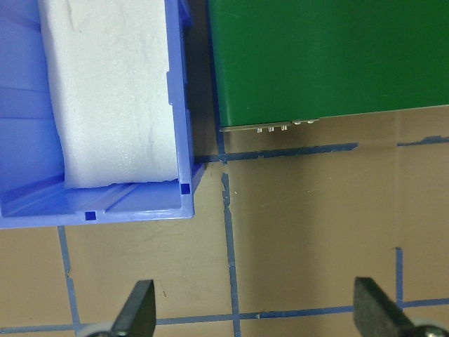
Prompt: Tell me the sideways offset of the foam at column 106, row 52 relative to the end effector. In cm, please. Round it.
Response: Left by 16 centimeters

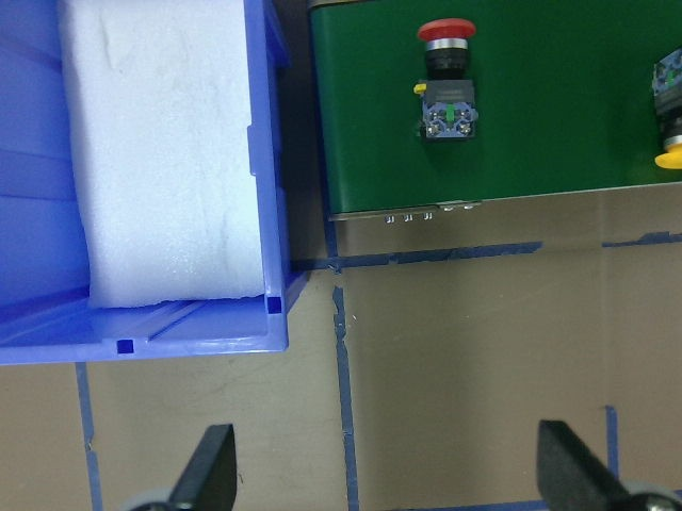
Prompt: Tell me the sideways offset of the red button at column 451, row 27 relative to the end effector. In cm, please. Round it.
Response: Right by 6 centimeters

